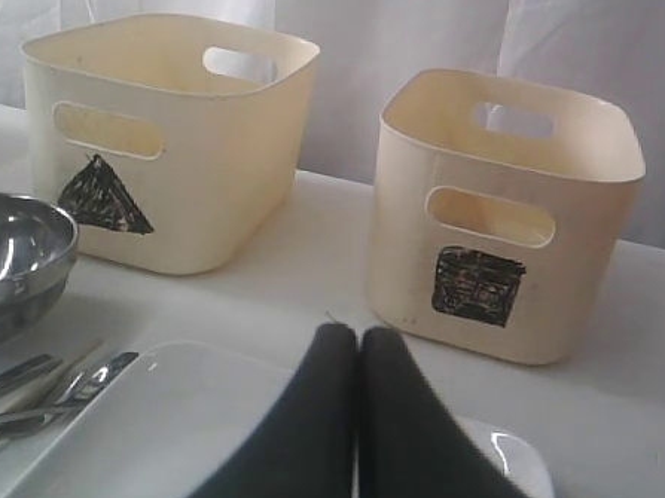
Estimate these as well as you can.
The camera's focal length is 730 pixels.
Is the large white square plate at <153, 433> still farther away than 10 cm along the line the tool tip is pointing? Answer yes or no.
yes
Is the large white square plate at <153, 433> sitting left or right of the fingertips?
left
